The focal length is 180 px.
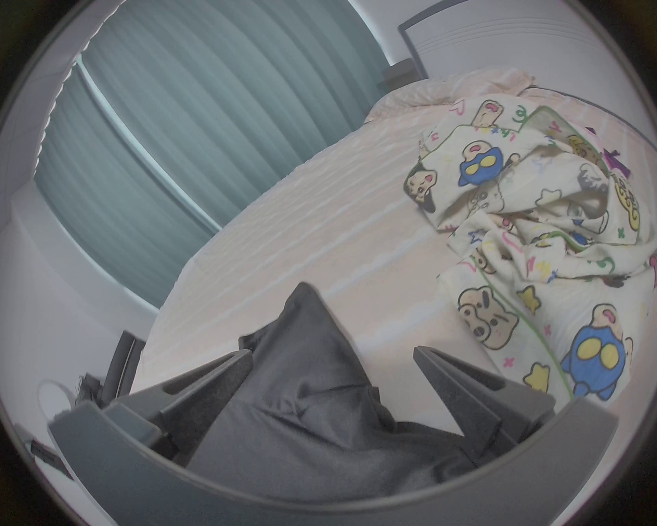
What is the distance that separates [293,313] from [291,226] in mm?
241

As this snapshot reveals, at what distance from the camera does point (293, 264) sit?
28.8cm

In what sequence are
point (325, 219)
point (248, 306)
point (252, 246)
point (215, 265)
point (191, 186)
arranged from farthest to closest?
point (191, 186)
point (215, 265)
point (252, 246)
point (325, 219)
point (248, 306)

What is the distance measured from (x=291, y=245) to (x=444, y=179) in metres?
0.269

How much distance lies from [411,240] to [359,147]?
0.495 m

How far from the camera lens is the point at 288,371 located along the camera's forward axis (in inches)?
5.93

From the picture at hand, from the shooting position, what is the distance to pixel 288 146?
106.8cm

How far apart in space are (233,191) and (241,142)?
1.161 ft

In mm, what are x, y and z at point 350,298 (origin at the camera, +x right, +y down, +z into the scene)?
(24, 37, 186)

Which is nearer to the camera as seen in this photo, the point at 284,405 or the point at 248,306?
the point at 284,405

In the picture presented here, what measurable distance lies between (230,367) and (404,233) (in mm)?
207

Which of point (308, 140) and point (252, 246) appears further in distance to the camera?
point (308, 140)

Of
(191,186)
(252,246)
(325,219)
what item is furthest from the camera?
(191,186)

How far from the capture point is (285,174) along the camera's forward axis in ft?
3.889

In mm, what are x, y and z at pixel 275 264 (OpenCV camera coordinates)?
(-97, 1, 321)

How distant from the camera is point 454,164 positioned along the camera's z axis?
0.126 m

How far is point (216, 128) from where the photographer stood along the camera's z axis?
2.864ft

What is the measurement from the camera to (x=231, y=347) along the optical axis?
0.241m

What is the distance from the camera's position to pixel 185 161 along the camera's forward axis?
935mm

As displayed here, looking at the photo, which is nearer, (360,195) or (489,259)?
(489,259)

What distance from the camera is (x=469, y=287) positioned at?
0.118 m

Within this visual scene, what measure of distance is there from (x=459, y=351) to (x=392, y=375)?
2.08 inches

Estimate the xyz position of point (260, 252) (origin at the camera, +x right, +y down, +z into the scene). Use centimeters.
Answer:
(-15.9, -2.6, 40.1)
